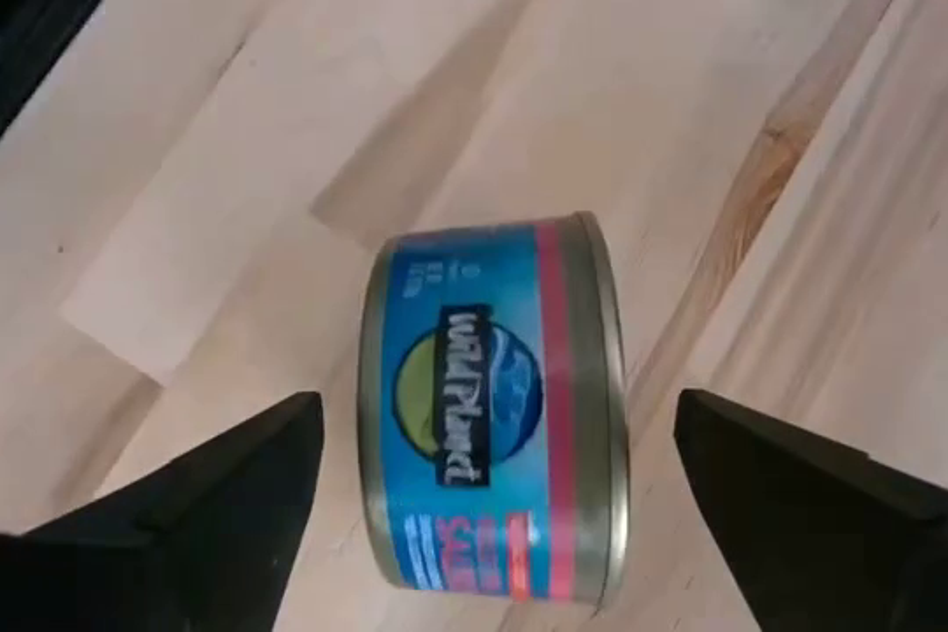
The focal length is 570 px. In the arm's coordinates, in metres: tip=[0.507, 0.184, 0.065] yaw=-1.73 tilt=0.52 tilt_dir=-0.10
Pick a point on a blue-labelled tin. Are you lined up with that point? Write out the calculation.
Blue-labelled tin: at (485, 413)
Spot straight below the gripper: (508, 414)
Error right in the image ≈ -0.004 m
Error up in the image ≈ 0.000 m
Image right, in the arm's axes = (cos(yaw), sin(yaw)) = (cos(-1.73), sin(-1.73)) = (-0.159, -0.987)
Image up, in the arm's axes = (-sin(yaw), cos(yaw)) = (0.987, -0.159)
Move = error right × image right + error up × image up = -0.004 × (-0.159, -0.987) + 0.000 × (0.987, -0.159) = (0.001, 0.004) m
New position = tip + move = (0.507, 0.184) + (0.001, 0.004) = (0.508, 0.188) m
Distance to move = √(0.001² + 0.004²) = 0.004 m
Lined up (within 0.02 m)? 0.004 < 0.02, so yes
